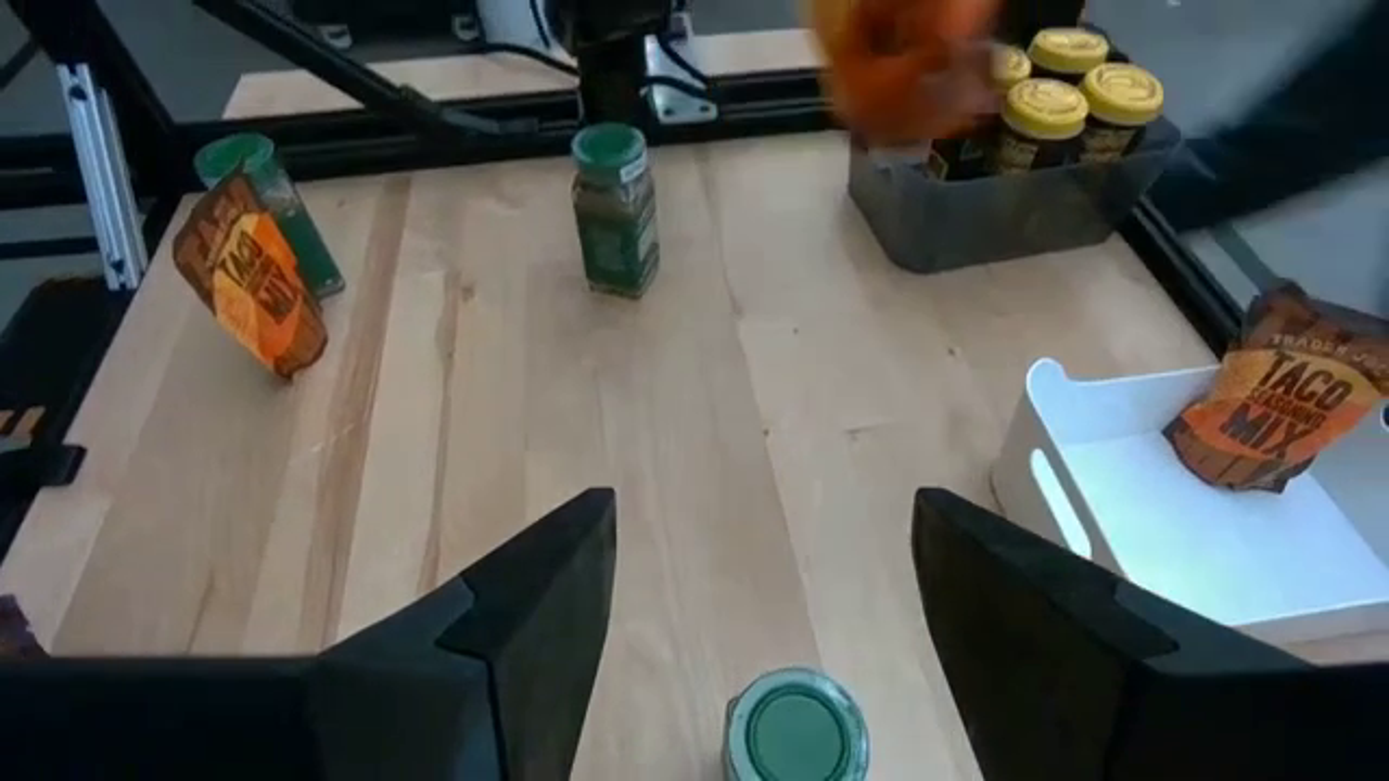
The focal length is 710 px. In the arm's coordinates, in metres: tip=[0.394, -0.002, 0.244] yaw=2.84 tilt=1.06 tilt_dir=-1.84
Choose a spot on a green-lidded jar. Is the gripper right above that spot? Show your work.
Green-lidded jar: at (797, 730)
Where the gripper would land: (761, 746)
Error right in the picture ≈ 0.012 m
Error up in the picture ≈ 0.005 m
Picture right, in the arm's axes = (cos(yaw), sin(yaw)) = (cos(2.84), sin(2.84)) = (-0.955, 0.297)
Picture up, in the arm's axes = (-sin(yaw), cos(yaw)) = (-0.297, -0.955)
Move = error right * picture right + error up * picture up = 0.012 * (-0.955, 0.297) + 0.005 * (-0.297, -0.955) = (-0.013, -0.001) m
New position = tip + move = (0.394, -0.002) + (-0.013, -0.001) = (0.381, -0.003) m
Length of the move = sqrt((-0.013)^2 + (-0.001)^2) = 0.013 m
Lined up (within 0.02 m)? 0.013 < 0.02, so yes
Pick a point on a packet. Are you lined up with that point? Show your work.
Packet: at (1298, 387)
Where the gripper would land: (761, 746)
Error right in the picture ≈ 0.270 m
Error up in the picture ≈ 0.163 m
Picture right, in the arm's axes = (cos(yaw), sin(yaw)) = (cos(2.84), sin(2.84)) = (-0.955, 0.297)
Picture up, in the arm's axes = (-sin(yaw), cos(yaw)) = (-0.297, -0.955)
Move = error right * picture right + error up * picture up = 0.270 * (-0.955, 0.297) + 0.163 * (-0.297, -0.955) = (-0.306, -0.075) m
New position = tip + move = (0.394, -0.002) + (-0.306, -0.075) = (0.088, -0.077) m
Length of the move = sqrt((-0.306)^2 + (-0.075)^2) = 0.315 m
Lined up (within 0.02 m)? 0.315 >= 0.02, so no
